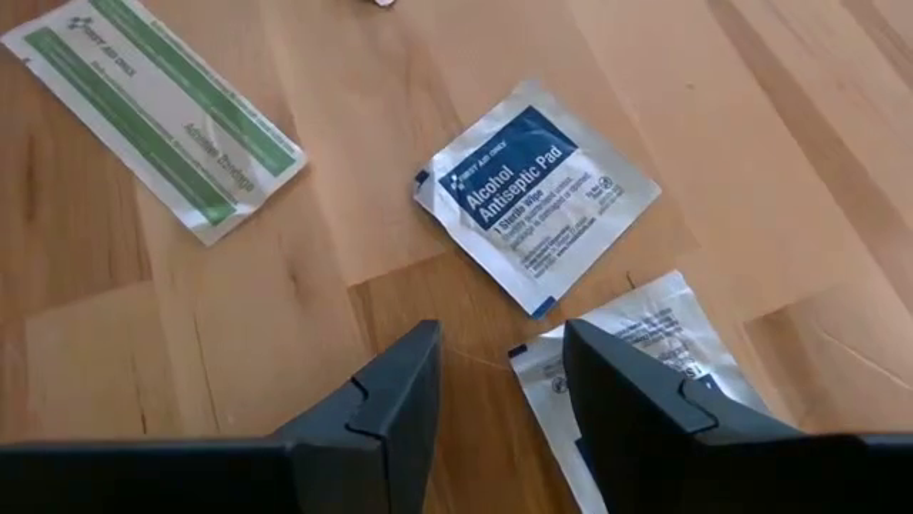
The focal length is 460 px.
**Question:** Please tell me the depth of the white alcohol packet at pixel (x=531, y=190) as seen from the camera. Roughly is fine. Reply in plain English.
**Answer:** Relative to the camera, the white alcohol packet at pixel (x=531, y=190) sits at a depth of 5 inches.

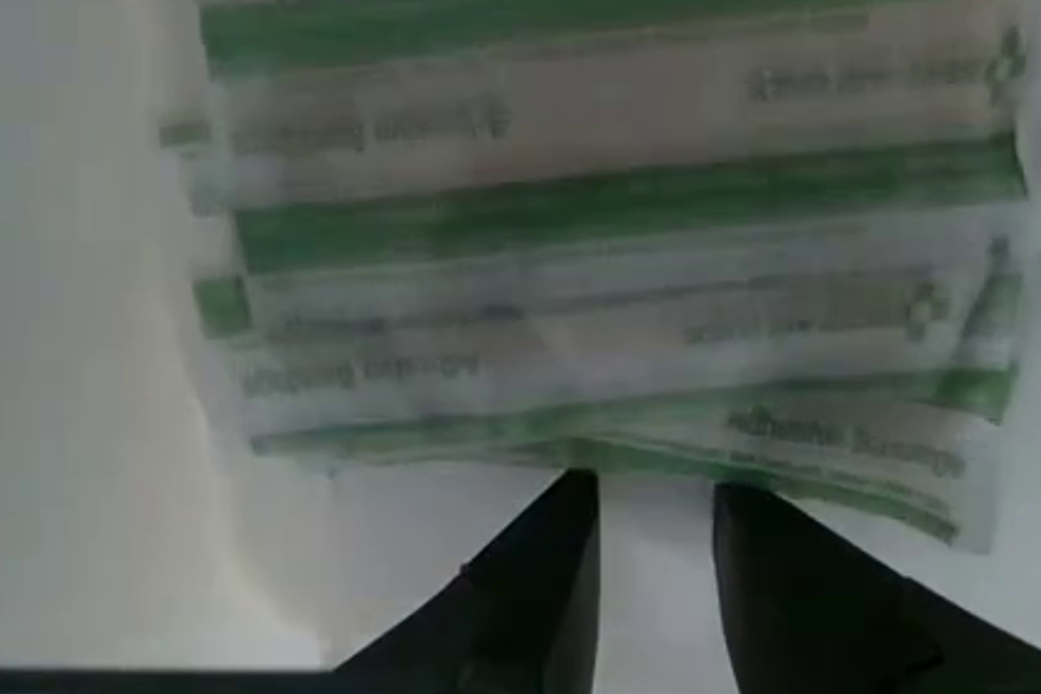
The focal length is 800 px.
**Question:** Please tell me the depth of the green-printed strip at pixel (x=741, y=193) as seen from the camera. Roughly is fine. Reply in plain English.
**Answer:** Relative to the camera, the green-printed strip at pixel (x=741, y=193) sits at a depth of 4 inches.

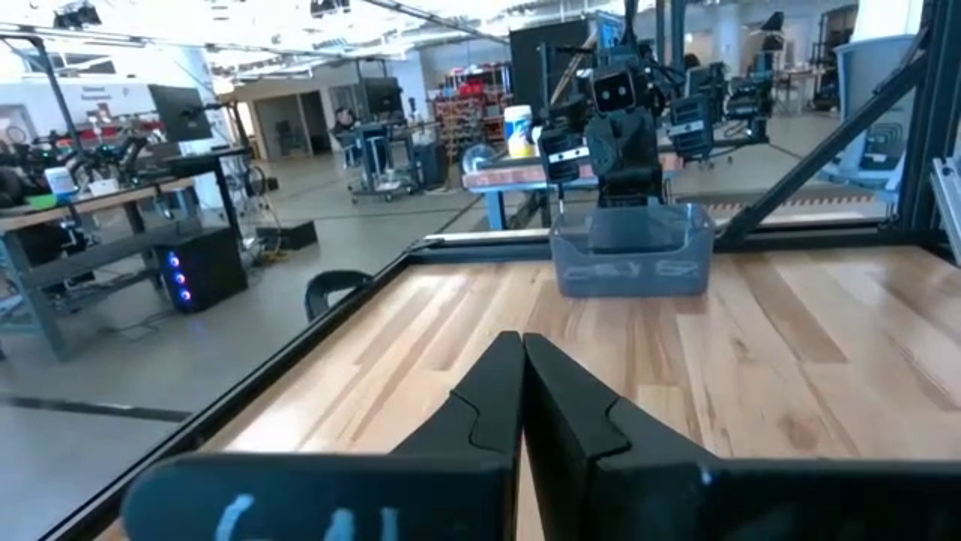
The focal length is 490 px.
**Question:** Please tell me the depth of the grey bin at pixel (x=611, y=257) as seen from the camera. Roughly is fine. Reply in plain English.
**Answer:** Relative to the camera, the grey bin at pixel (x=611, y=257) sits at a depth of 23 inches.

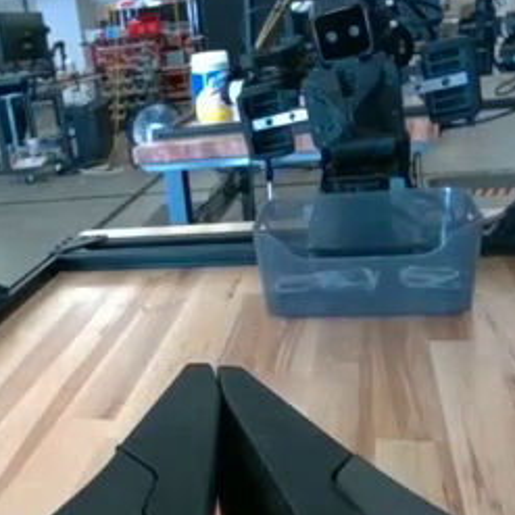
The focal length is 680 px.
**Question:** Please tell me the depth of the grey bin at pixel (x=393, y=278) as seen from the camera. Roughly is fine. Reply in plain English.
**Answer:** Relative to the camera, the grey bin at pixel (x=393, y=278) sits at a depth of 23 inches.

